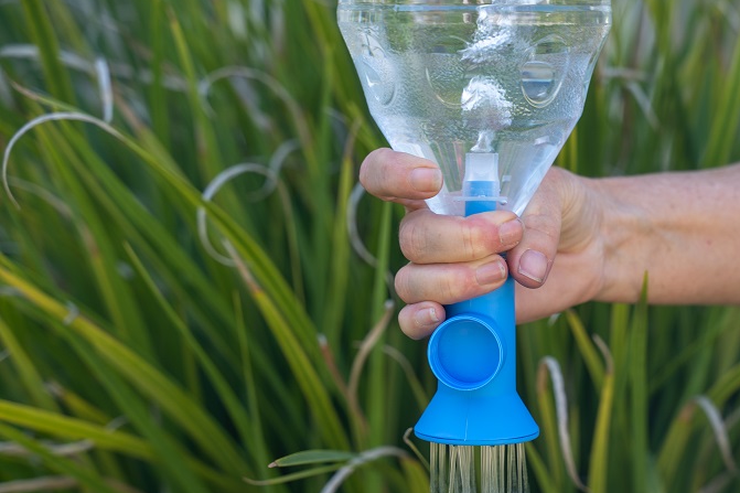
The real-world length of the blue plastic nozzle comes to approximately 110 mm.
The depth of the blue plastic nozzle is 615 mm.
